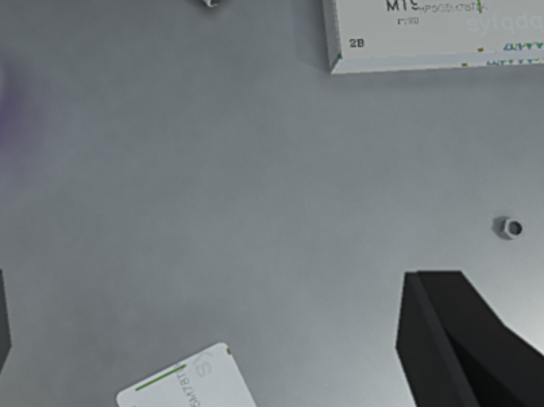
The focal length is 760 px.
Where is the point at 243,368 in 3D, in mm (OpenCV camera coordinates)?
(-13, 74, 341)

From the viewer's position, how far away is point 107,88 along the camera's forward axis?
35.5 cm

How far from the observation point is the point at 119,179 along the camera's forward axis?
1.143 ft

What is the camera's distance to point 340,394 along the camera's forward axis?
1.133ft

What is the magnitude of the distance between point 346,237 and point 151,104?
11.2 centimetres

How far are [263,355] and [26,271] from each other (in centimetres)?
11.4

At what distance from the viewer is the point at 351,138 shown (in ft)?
1.206

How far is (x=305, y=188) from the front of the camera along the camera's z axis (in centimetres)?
36.0

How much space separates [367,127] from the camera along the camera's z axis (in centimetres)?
37.0

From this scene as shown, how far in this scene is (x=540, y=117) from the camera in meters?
0.383

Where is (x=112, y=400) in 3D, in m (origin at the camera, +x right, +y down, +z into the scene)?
(-0.070, 0.087, 0.331)

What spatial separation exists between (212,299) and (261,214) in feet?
0.149

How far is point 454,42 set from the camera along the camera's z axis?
36.1cm
